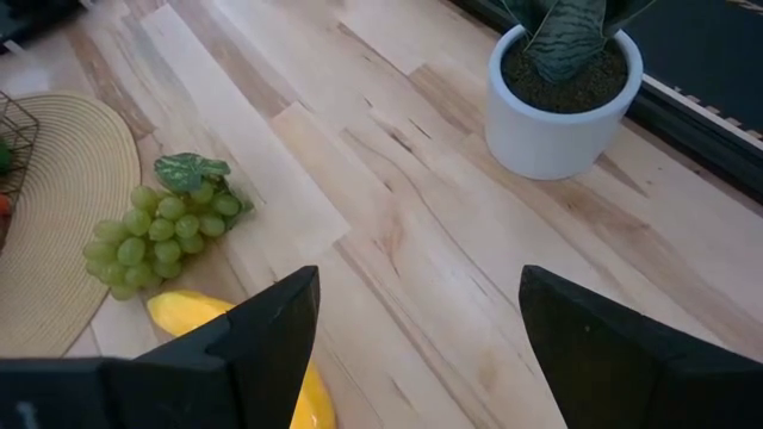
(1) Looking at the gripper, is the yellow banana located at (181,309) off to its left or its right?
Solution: left
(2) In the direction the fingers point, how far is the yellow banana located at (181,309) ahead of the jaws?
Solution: 14.0cm
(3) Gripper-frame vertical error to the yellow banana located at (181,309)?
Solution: down: 10.3cm
